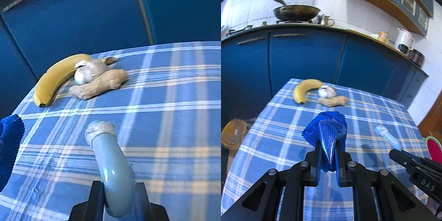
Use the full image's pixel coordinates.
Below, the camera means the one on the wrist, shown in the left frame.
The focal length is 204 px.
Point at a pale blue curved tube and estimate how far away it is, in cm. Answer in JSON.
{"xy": [115, 167], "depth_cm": 11.8}
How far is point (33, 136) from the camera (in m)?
0.287
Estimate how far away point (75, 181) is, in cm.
20.9
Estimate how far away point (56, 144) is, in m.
0.258
